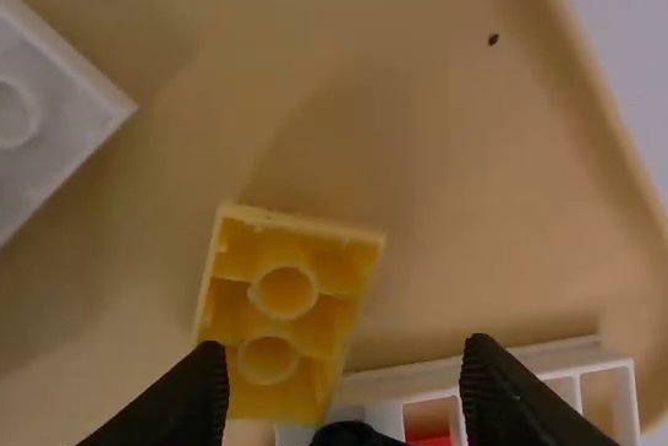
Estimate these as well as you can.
The upturned yellow block is roughly 3.2 centimetres across.
The distance between the lens and the upturned yellow block is 9.8 centimetres.
